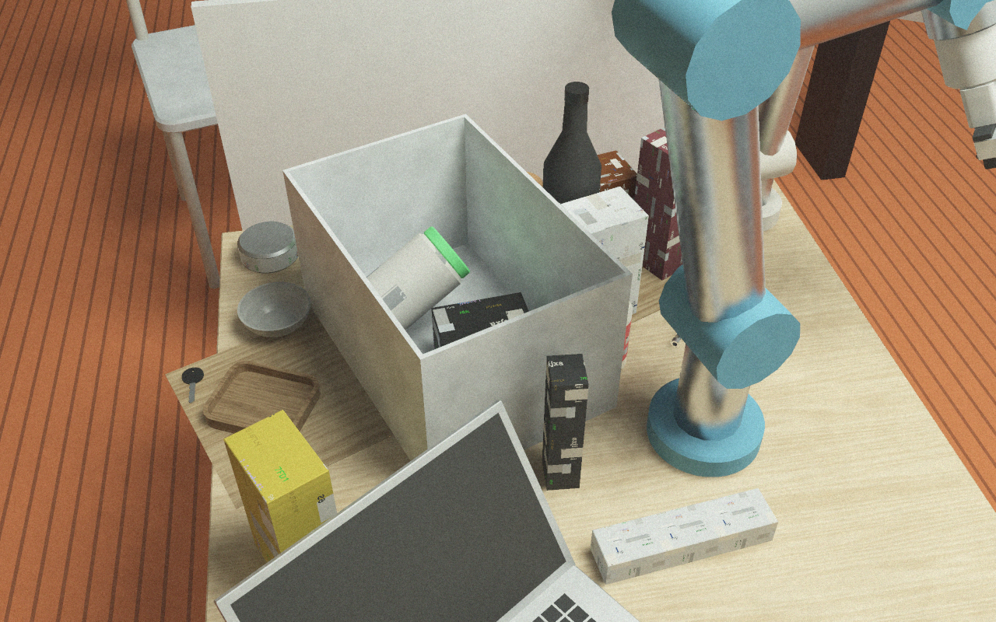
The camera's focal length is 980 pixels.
Q1. how far the box @ x=682, y=536 from the can @ x=268, y=247
Round it.
A1. 2 feet

Q2. how far between the bowl @ x=274, y=309 and the point at x=960, y=29
Round it.
A2. 3 feet

Q3. Which is the more faraway one, the can @ x=268, y=247 or the box @ x=682, y=536?
A3. The can

Q4. Report the depth value at the bowl @ x=274, y=309. Round it.
A4. 4 feet

Q5. distance the point at x=456, y=246 and the point at x=964, y=607
Round it.
A5. 3 feet

Q6. How much farther than the point at x=716, y=212 is the point at x=354, y=144 from the camera? Round it.
A6. 3 feet

Q7. I need to know if the tray @ x=260, y=396 is closer than 10 feet to the camera. Return a boolean.
A7. True

Q8. Please report the distance between the lens and the point at x=964, y=607. Round it.
A8. 3 feet

